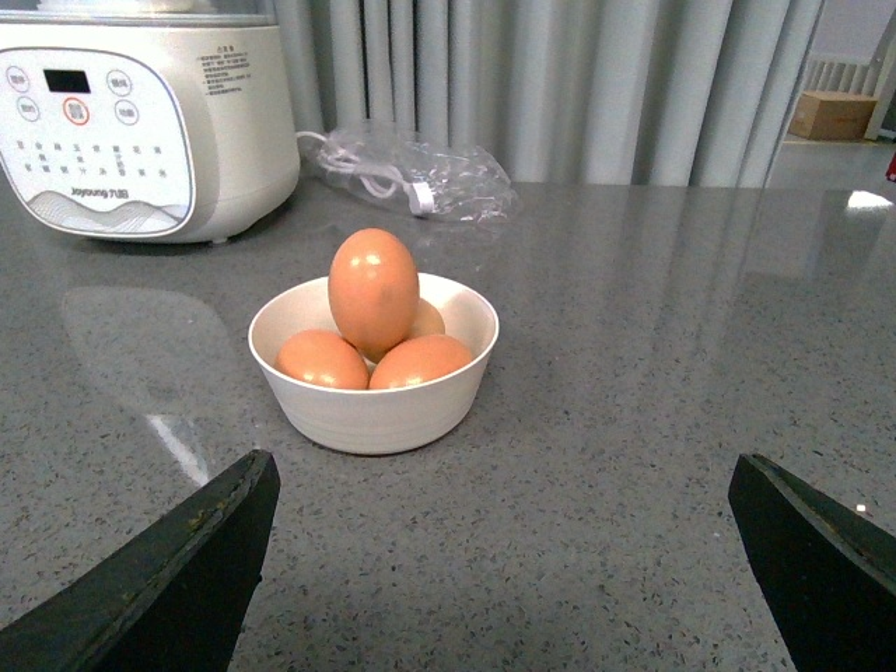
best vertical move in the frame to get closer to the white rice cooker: up
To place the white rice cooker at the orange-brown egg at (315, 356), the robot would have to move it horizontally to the right in the image.
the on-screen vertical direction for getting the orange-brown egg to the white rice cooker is up
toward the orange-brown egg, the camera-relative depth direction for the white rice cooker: closer
